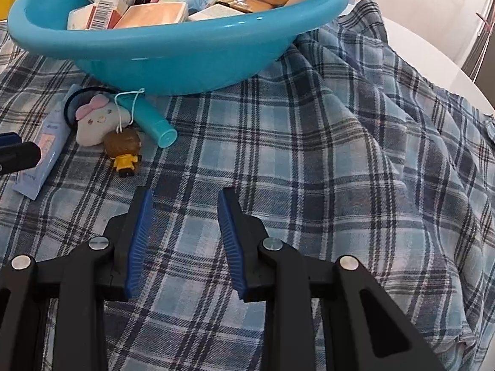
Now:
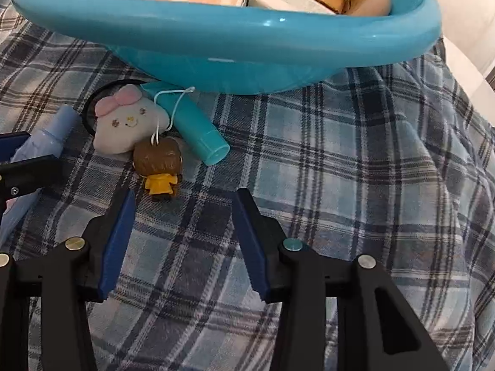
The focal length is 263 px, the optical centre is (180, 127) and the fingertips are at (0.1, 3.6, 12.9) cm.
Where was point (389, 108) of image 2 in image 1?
[316, 86]
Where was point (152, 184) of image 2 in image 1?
[118, 162]
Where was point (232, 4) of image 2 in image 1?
[170, 22]
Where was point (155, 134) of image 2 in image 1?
[119, 126]
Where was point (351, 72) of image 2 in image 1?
[285, 65]
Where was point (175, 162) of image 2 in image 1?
[135, 145]
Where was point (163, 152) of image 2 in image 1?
[125, 137]
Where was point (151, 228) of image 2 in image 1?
[120, 198]
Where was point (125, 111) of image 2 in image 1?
[97, 113]
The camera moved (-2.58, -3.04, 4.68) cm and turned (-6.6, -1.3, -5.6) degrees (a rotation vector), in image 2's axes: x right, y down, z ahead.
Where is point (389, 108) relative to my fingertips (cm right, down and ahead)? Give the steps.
Match in image 1: (316, 86)
Lens distortion: too large to triangulate
Depth by eye: about 13.8 cm
Right of the camera: about 14.5 cm
Down from the camera: about -1.3 cm
Offset = (right, down, depth) - fingertips = (14.5, -1.3, 13.8) - (0.1, 3.6, 12.9) = (14.4, -4.9, 0.9) cm
Would closing now pinch that exact spot? no
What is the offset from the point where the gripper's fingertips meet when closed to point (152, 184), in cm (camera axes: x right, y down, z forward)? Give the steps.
Match in image 1: (118, 162)
Lens distortion: small
Corrected for the turn = (118, 162) rotated by (6.6, 1.3, 5.6) degrees = (123, 126)
Shift in y = 126 - 184 = -58 px
Pixels from centre = 126 - 127 = -1 px
Depth = (focal length * move down - pixels from centre * move ahead) / shift = (263 * (-3.04) - (-1) * 4.68) / (-58) = (-799.52 - (-4.68)) / (-58) = -794.84 / (-58) = 13.7 cm
Right of the camera = (x - centre x) * depth / focal length = (152 - 180) * 13.7 / 263 = -1.5 cm
Down from the camera = (y - centre y) * depth / focal length = (184 - 127) * 13.7 / 263 = 3.0 cm
Offset = (right, down, depth) - fingertips = (-1.5, 3.0, 13.7) - (0.1, 3.6, 12.9) = (-1.6, -0.6, 0.8) cm
Would closing now pinch that exact spot? maybe
